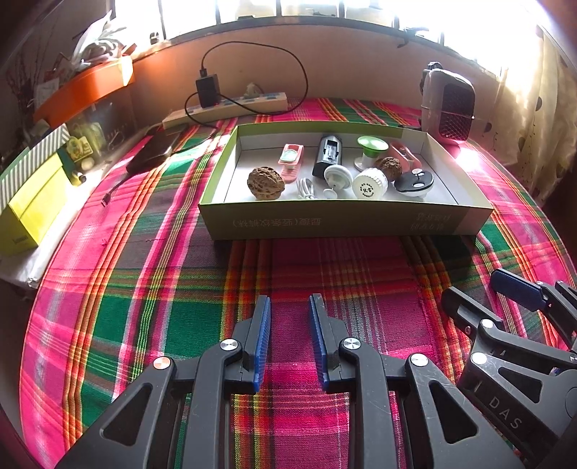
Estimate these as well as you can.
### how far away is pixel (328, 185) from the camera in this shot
0.199 m

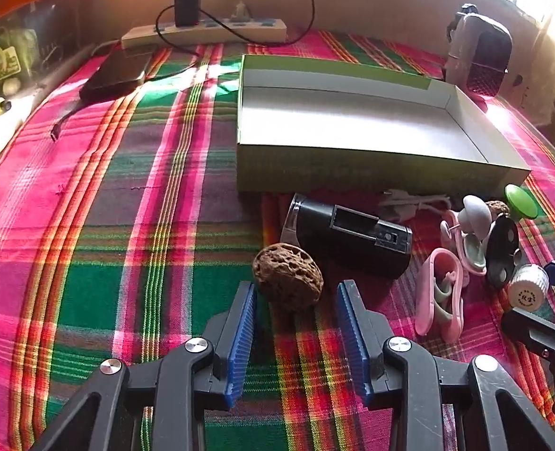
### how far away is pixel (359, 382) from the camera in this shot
0.072 m

